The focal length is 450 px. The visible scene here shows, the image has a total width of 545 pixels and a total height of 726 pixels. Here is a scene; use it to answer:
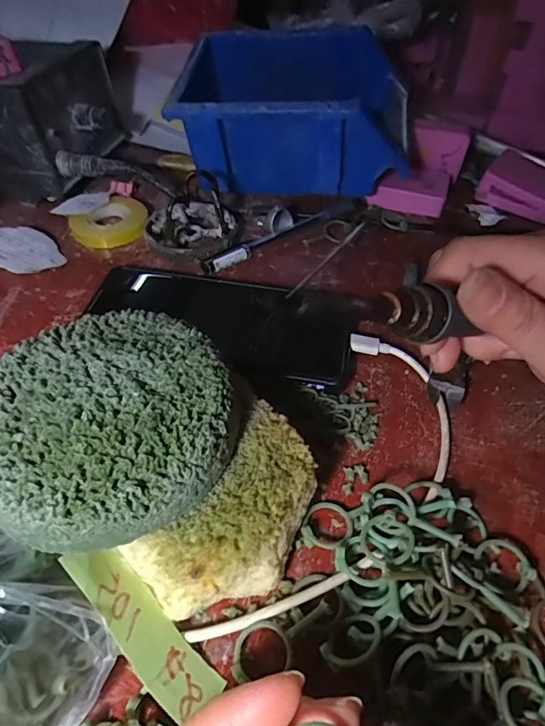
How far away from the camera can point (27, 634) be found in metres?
0.146

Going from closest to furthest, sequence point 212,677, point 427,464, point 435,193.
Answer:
point 212,677, point 427,464, point 435,193

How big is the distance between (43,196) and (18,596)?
0.320 meters

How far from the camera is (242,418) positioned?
0.192 metres

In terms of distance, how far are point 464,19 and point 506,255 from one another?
1.304 feet

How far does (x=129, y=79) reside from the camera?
1.490 feet

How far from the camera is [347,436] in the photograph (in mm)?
237

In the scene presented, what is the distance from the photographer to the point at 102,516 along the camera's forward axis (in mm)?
149

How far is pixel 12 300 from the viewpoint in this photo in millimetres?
299

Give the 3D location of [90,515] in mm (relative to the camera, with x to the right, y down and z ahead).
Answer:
(-59, 50, 148)

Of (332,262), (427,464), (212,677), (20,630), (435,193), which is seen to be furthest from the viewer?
(435,193)

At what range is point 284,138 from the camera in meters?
0.330

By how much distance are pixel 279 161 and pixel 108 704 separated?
340 mm

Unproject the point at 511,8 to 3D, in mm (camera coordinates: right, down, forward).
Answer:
(210, -313, 399)

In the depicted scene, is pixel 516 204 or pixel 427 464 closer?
pixel 427 464

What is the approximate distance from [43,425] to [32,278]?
0.613ft

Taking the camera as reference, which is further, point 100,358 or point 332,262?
point 332,262

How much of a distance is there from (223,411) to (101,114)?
0.305 m

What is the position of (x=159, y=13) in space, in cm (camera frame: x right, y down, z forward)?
(-10.1, -31.4, 40.7)

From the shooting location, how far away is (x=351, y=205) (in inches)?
14.52

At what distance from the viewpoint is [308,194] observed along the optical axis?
0.369 meters

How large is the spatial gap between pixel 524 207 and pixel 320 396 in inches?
10.56

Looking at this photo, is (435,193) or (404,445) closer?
(404,445)
